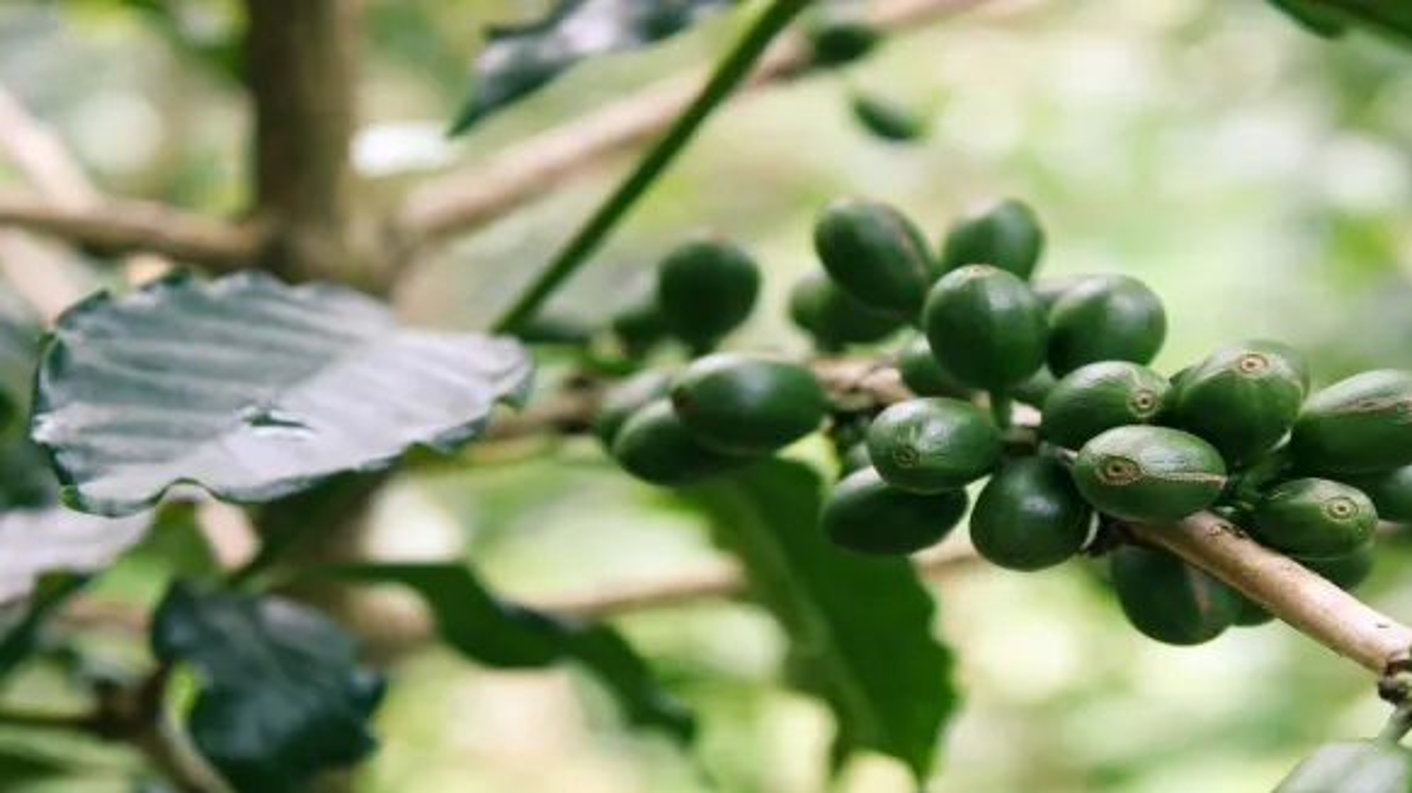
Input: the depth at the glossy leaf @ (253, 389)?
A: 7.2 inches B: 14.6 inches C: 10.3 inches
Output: C
